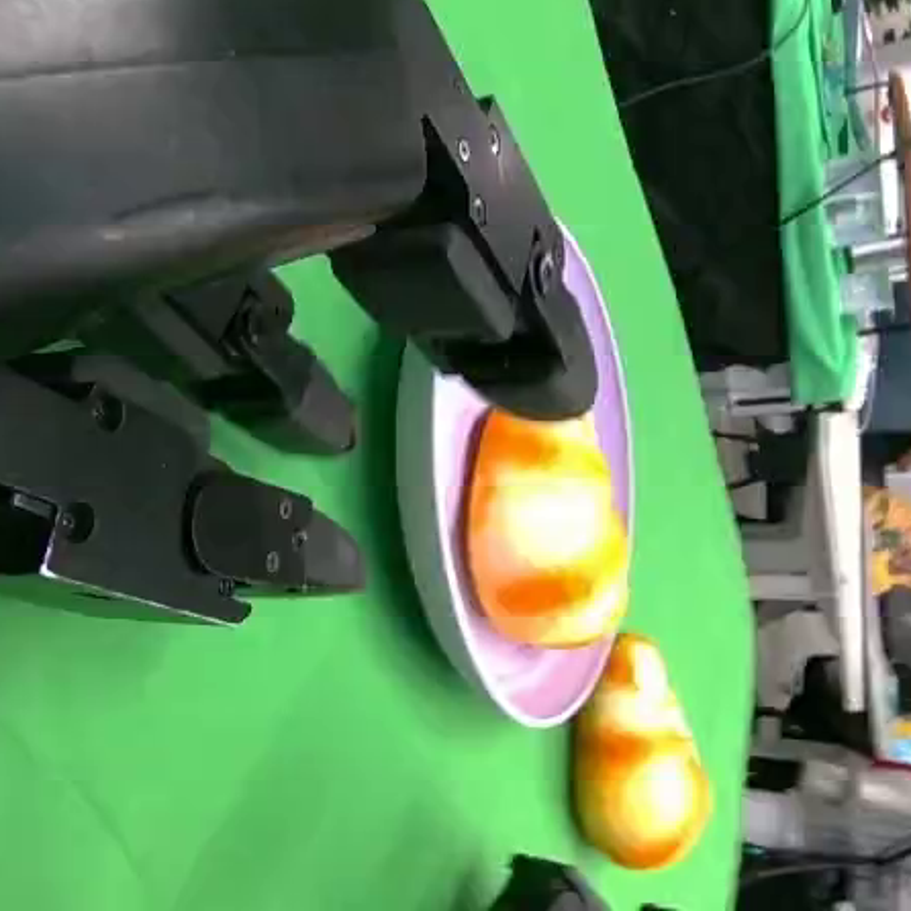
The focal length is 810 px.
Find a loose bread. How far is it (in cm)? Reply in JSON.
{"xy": [640, 769], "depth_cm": 34.6}
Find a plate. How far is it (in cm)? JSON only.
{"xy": [427, 546], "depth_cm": 23.1}
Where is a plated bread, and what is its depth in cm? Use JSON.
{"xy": [544, 523], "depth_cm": 27.1}
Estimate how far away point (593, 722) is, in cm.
35.9
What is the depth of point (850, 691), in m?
1.346
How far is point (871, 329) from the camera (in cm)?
112.2
